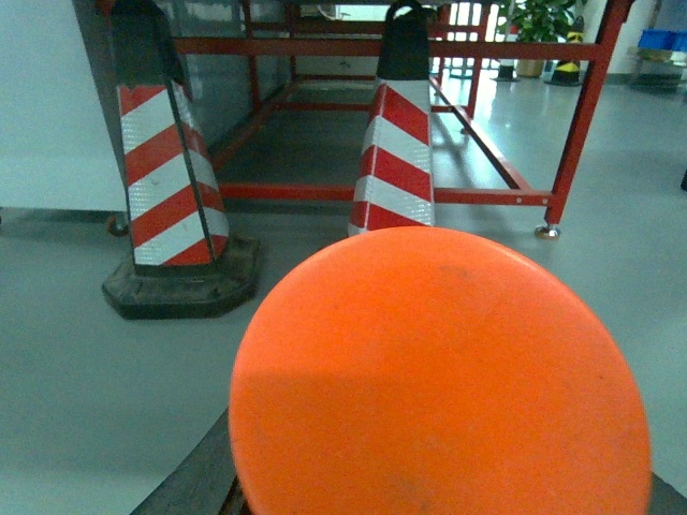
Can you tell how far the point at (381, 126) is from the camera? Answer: 37.5 inches
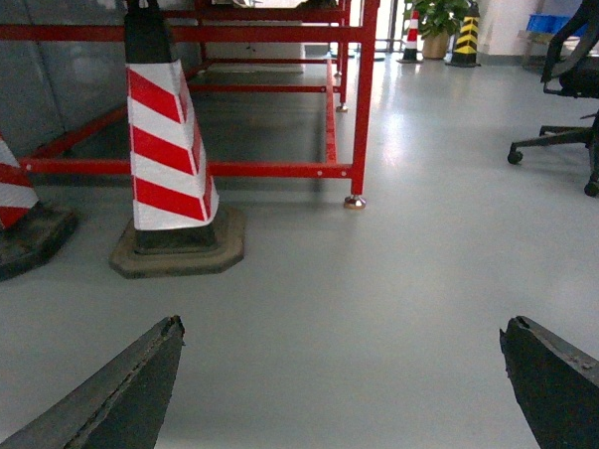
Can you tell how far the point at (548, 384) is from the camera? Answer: 3.2 inches
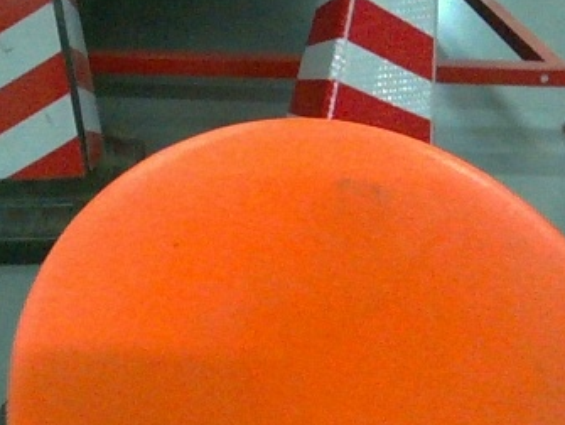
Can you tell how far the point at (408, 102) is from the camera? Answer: 42.1 inches
